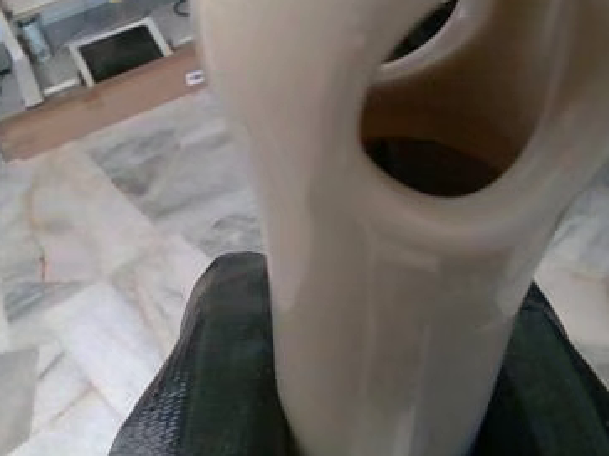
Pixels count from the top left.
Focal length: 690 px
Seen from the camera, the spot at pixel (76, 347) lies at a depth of 1.148 m.
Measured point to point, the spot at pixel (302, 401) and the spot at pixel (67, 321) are 1.220 m apart.
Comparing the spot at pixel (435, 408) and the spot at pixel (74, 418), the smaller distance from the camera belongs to the spot at pixel (435, 408).
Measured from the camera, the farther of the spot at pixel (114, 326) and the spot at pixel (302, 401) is the spot at pixel (114, 326).
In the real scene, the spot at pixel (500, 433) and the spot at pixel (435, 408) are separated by 0.010 m, point to point.
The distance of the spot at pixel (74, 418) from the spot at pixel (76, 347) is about 0.143 m.
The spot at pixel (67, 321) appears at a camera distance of 1.201 m.
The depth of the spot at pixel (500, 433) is 0.066 m.
